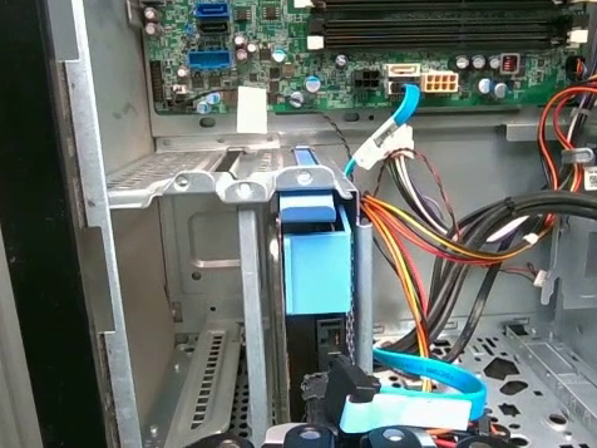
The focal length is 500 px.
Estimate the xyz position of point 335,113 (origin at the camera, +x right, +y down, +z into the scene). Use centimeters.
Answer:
(2.2, -6.6, 29.4)

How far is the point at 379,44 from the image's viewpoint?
0.274 metres

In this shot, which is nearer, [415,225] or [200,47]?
[415,225]

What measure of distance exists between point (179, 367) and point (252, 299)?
0.509 ft

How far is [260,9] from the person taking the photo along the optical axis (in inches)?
10.72

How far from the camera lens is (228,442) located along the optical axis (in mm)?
108

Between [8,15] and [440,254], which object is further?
[440,254]

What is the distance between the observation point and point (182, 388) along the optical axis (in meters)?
0.269

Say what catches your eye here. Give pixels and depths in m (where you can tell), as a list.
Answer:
- flat blue cable (472,389)
- disk (317,264): 0.160 m

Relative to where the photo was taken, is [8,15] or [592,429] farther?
[592,429]

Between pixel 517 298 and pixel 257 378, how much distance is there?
234mm

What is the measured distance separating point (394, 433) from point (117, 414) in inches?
3.57

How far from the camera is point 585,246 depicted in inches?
10.61

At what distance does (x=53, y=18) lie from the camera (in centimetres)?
12.6

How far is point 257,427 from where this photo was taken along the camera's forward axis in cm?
17.6

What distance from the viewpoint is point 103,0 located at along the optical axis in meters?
0.213

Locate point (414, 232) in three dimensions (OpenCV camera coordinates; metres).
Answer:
(0.061, 0.005, 0.261)

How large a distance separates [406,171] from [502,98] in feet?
0.235
